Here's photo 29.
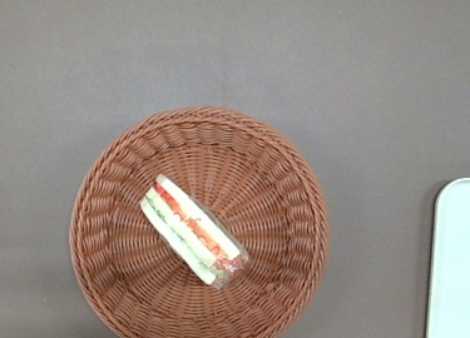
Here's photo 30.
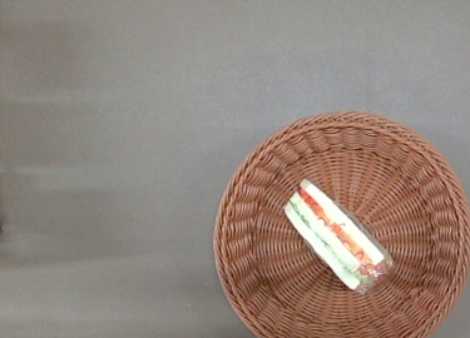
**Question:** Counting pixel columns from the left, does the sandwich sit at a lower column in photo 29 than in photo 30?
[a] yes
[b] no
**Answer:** a

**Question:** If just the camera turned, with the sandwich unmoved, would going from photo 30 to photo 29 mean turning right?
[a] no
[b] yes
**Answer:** b

